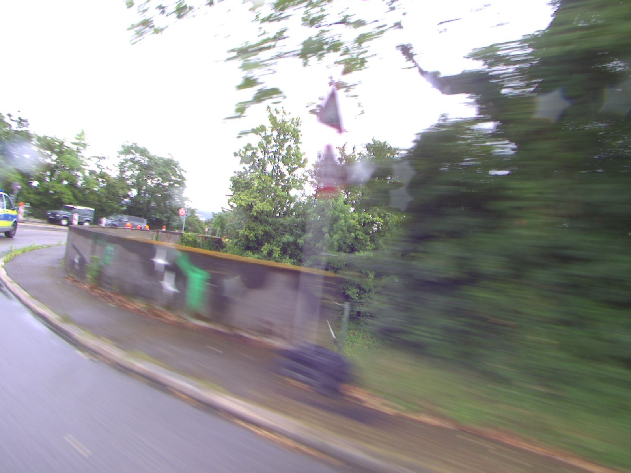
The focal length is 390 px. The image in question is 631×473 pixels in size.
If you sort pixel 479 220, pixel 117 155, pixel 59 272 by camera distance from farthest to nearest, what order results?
1. pixel 117 155
2. pixel 59 272
3. pixel 479 220

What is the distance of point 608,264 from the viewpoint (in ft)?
13.3

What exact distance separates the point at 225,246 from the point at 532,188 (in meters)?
31.7

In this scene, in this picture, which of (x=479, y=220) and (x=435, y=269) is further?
(x=479, y=220)

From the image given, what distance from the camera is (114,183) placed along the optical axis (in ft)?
141

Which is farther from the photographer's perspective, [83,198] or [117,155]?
[117,155]

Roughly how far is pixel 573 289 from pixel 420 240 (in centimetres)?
203

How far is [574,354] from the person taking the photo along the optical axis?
3.88m

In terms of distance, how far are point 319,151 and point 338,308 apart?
7.29 ft

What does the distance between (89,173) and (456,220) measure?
46.2m

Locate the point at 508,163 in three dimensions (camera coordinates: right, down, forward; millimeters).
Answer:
(2439, -882, 4916)

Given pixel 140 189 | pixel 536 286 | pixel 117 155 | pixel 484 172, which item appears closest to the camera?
pixel 536 286

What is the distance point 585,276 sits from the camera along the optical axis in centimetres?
403

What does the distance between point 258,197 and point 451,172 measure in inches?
1023

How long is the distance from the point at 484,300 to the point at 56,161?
46.3 metres

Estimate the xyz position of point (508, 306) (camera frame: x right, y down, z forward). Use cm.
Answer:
(224, 78, 448)

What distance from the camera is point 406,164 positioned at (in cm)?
497

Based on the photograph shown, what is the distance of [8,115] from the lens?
36184mm

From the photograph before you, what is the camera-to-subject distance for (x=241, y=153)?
36.0 m

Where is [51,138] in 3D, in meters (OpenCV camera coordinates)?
(-26.87, -9.61, 40.07)

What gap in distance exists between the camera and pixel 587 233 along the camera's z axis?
432 cm

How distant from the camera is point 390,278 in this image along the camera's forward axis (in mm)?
6295

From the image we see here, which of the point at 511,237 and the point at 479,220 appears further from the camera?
the point at 479,220
